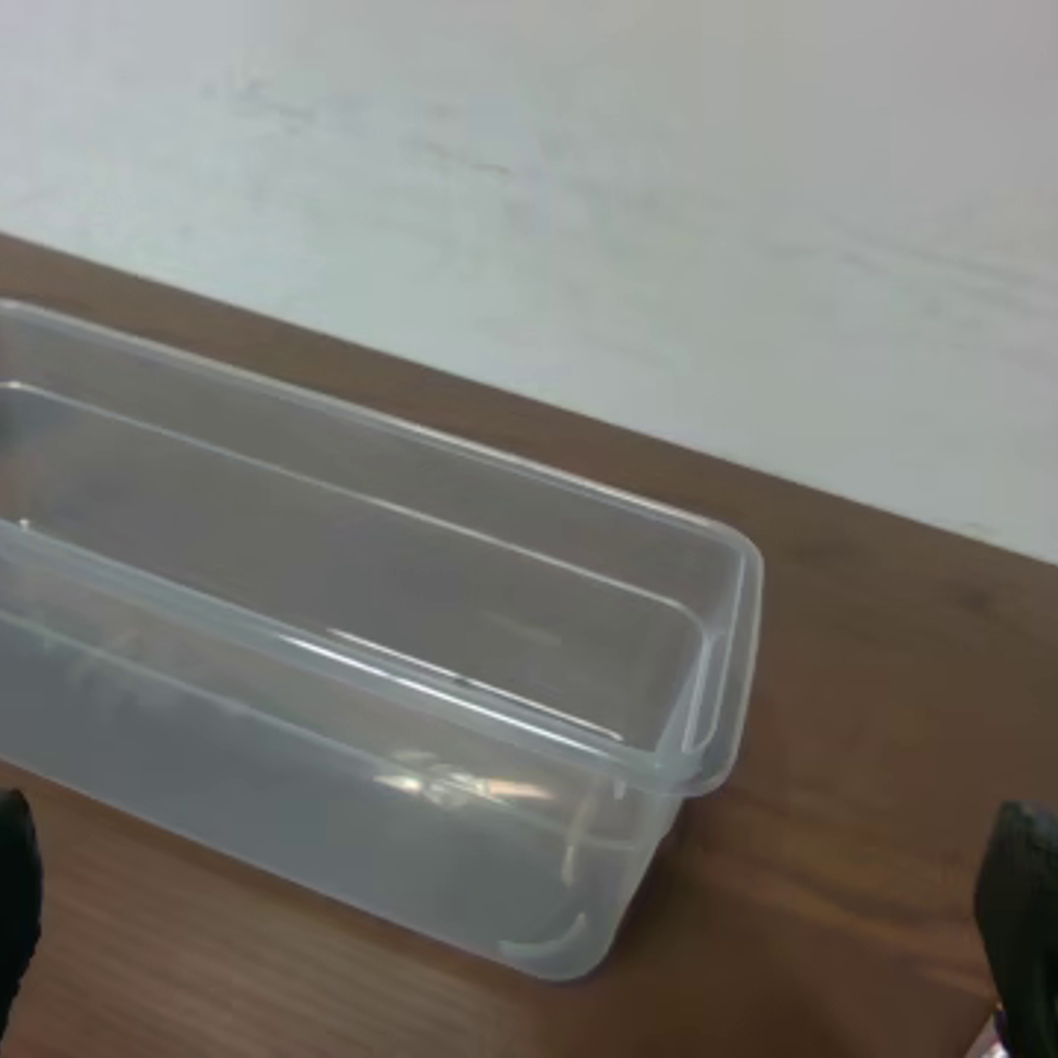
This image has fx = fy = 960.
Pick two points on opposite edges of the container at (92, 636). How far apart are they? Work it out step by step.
Physical span ≈ 15.3 cm
Edge pixels: (129, 809), (268, 381)
Apparent span = √((268 - 129)² + (809 - 381)²) = 450 px
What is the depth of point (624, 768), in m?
0.222
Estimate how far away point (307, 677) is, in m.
0.239
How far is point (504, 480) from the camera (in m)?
0.333
